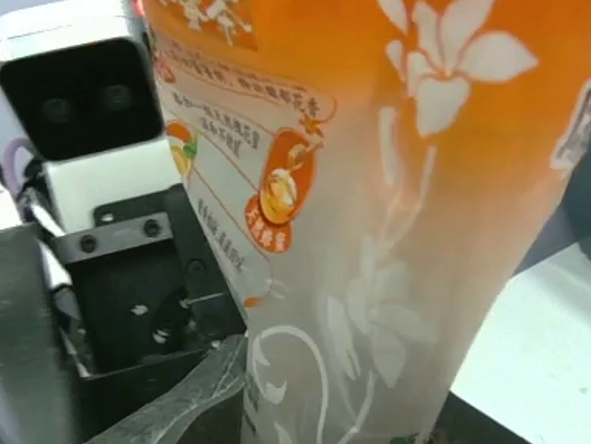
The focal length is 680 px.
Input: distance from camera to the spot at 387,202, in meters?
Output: 0.072 meters
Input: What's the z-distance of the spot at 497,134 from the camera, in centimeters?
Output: 6.4 centimeters
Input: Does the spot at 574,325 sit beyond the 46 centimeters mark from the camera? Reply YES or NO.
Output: YES
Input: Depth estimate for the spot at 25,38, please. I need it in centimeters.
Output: 19.9 centimeters
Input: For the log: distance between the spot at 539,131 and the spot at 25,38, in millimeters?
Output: 174 millimeters
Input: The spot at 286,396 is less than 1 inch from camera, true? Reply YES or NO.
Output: NO
